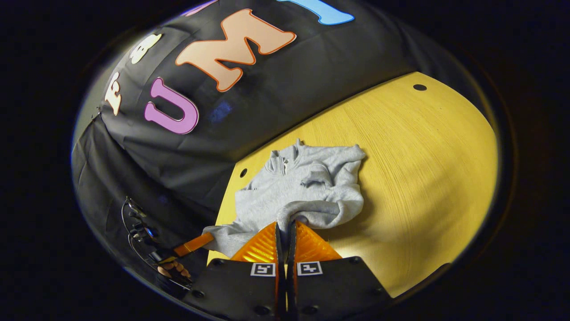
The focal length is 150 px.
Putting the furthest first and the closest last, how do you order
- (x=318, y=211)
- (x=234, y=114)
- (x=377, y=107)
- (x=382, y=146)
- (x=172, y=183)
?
(x=172, y=183) > (x=234, y=114) > (x=377, y=107) > (x=382, y=146) > (x=318, y=211)

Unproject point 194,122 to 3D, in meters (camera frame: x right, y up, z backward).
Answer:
(-0.405, 0.209, -0.522)

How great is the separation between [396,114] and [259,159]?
0.577 meters

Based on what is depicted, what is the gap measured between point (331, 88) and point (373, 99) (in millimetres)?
164

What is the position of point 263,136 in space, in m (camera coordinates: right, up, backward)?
(-0.098, 0.143, -0.632)

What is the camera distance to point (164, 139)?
53.0 cm

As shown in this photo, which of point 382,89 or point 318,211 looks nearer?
point 318,211

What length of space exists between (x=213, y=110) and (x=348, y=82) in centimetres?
53.8

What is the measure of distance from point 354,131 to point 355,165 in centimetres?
15.6

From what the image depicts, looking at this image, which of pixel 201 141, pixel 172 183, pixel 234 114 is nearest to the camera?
pixel 234 114

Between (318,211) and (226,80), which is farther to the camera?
(226,80)

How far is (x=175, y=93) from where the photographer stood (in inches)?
15.28

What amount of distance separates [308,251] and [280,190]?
0.968ft

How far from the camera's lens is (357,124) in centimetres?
38.7

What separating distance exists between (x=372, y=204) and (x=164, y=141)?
0.879 metres

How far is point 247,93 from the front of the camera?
0.461m

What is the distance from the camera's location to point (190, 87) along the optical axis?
39.3 cm

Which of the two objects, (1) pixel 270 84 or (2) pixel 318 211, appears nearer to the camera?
(2) pixel 318 211

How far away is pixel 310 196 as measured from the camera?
31.0 cm

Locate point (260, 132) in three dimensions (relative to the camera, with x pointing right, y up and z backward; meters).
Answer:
(-0.110, 0.158, -0.616)

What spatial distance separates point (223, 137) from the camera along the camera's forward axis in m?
0.613

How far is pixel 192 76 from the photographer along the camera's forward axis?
1.176 feet

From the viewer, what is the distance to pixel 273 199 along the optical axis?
0.374 m
